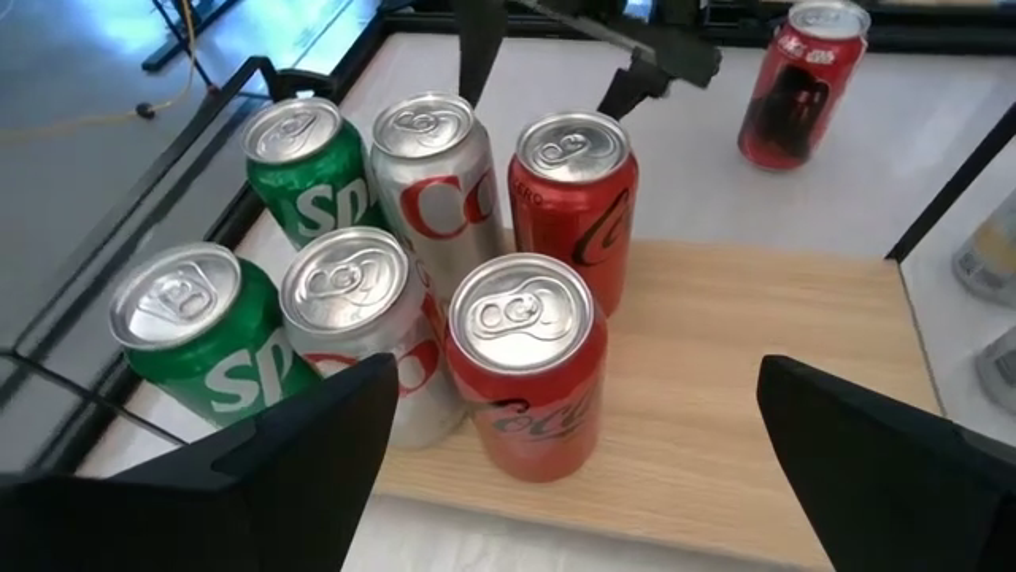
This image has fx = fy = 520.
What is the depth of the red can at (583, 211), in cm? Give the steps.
Actual span ≈ 5.9 cm
Edges: (511, 201), (630, 218)
Span in pixels = √((630 − 511)² + (218 − 201)²) = 120 px
Depth = focal length × actual span / span in pixels = 520 × 5.9 / 120 = 25.6 cm
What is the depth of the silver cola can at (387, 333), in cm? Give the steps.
Actual span ≈ 5.3 cm
Edges: (322, 373), (435, 305)
Span in pixels = √((435 − 322)² + (373 − 305)²) = 132 px
Depth = focal length × actual span / span in pixels = 520 × 5.3 / 132 = 20.9 cm
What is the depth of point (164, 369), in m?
0.20
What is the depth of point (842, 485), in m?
0.08
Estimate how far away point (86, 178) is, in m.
1.96
